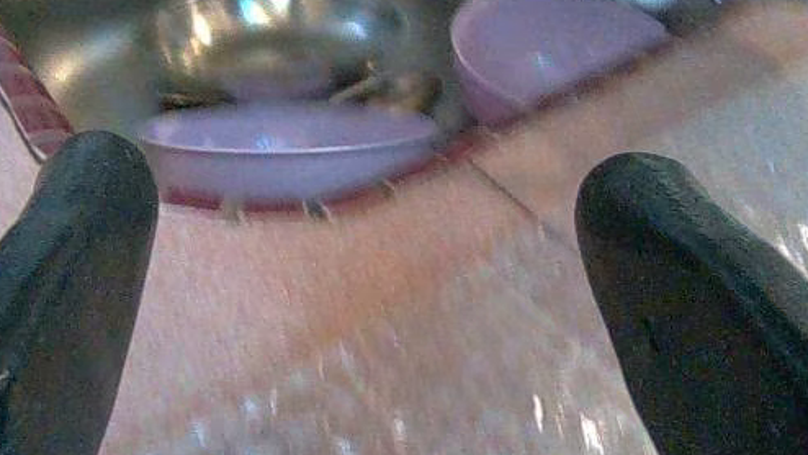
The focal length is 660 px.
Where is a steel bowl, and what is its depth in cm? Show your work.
Pixel: (273, 41)
Edges: (156, 48), (397, 35)
Span in the image = sqrt((397 - 156)^2 + (48 - 35)^2) = 241 px
True span ≈ 18.3 cm
Depth = focal length * true span / span in the image = 660 * 18.3 / 241 = 50.1 cm
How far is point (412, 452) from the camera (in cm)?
13.2
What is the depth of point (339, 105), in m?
0.411
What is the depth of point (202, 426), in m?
0.133
